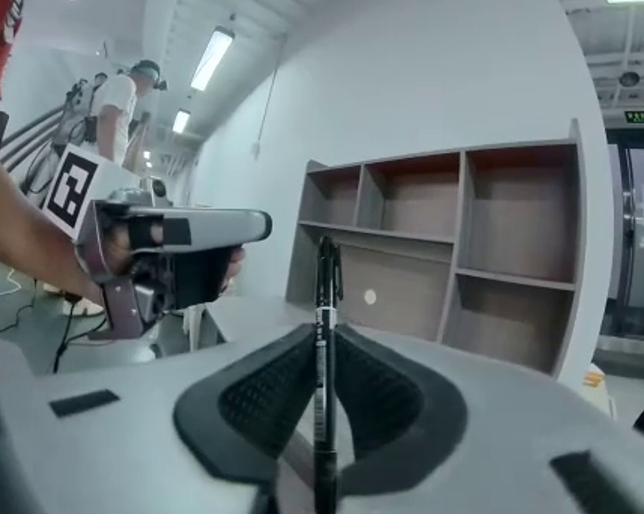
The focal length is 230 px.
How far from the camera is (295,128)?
1294mm

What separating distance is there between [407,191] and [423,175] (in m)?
0.077

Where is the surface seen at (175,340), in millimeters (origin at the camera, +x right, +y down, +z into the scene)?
(-820, 496, 1158)

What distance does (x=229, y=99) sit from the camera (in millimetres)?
2744

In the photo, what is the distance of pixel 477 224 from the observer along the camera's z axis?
0.531 metres

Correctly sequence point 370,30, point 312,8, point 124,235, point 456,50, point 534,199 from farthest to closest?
point 312,8, point 370,30, point 456,50, point 534,199, point 124,235

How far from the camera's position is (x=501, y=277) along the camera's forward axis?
1.285ft

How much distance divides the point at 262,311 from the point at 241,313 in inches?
3.04

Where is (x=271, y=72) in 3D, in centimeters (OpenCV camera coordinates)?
(-50.3, -175.4, 172.3)

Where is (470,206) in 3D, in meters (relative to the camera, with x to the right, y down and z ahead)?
(0.366, -0.114, 0.490)

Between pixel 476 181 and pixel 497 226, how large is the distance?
5.17 inches

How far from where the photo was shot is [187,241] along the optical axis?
0.148 m

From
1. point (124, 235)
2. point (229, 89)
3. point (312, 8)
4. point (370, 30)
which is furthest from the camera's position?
point (229, 89)

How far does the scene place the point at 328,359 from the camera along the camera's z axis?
0.357 ft

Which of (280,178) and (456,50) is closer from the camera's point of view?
(456,50)

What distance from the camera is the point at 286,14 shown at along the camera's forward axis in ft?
4.475

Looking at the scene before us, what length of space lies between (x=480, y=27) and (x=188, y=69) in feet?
11.467

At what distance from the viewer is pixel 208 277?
0.661 ft

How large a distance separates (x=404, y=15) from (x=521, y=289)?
1219 mm

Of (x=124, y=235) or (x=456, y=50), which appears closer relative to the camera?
(x=124, y=235)

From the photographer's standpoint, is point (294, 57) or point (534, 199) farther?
point (294, 57)

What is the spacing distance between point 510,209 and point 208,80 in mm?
3107

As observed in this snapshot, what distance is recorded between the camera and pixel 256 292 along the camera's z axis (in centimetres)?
154.4
